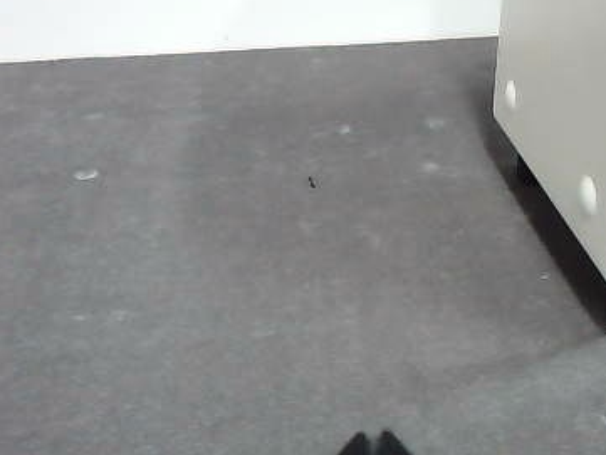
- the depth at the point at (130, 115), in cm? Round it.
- 60 centimetres
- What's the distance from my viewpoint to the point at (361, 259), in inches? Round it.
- 16 inches
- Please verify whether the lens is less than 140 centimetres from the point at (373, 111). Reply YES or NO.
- YES
